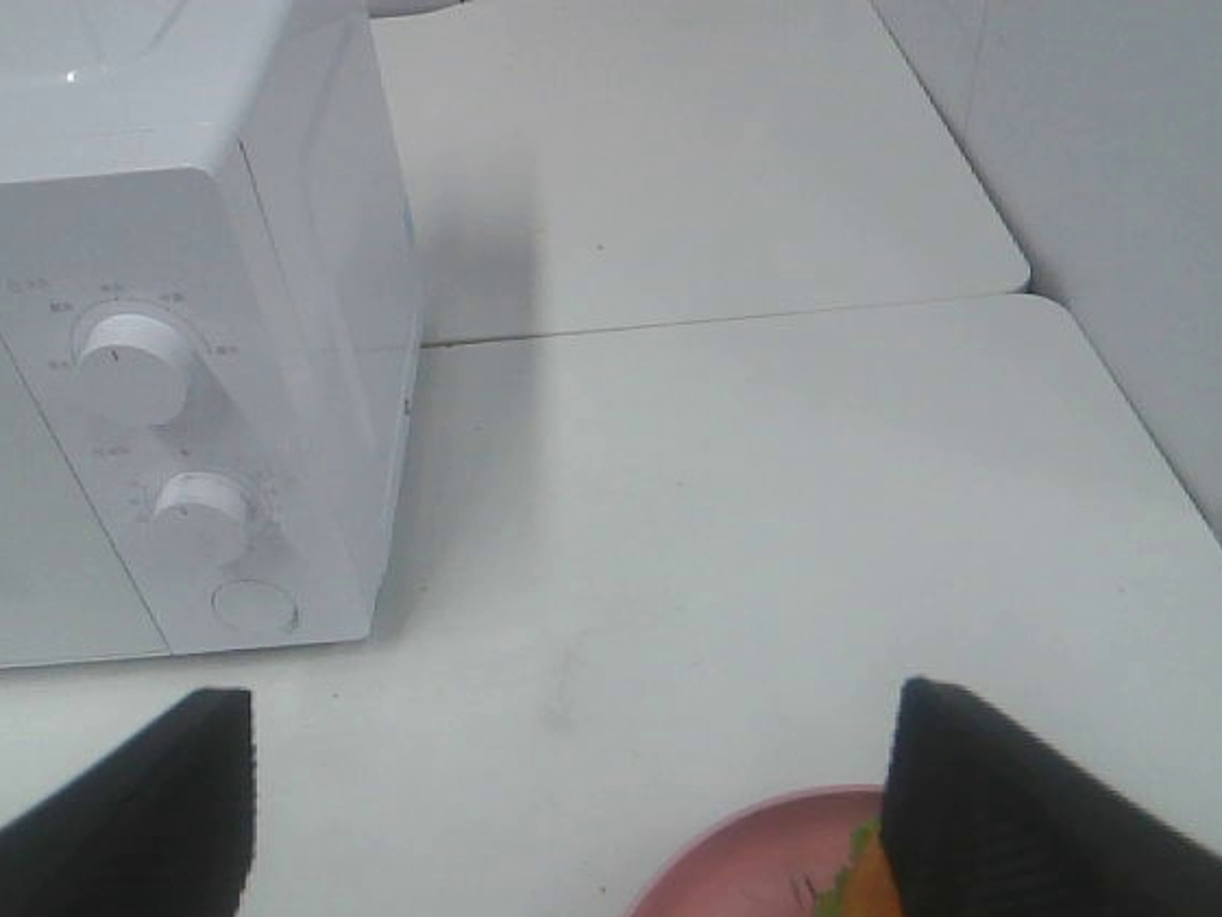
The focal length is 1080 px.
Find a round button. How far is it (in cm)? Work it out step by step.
Pixel: (138, 360)
Opposite edges: (120, 420), (148, 317)
Size in the image = sqrt((148 - 120)^2 + (420 - 317)^2) = 107 px
Real size: about 3.9 cm
Depth = focal length * real size / size in the image = 1080 * 3.9 / 107 = 39.4 cm
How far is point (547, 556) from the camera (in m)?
0.548
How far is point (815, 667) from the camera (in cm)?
48.5
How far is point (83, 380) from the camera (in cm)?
37.3
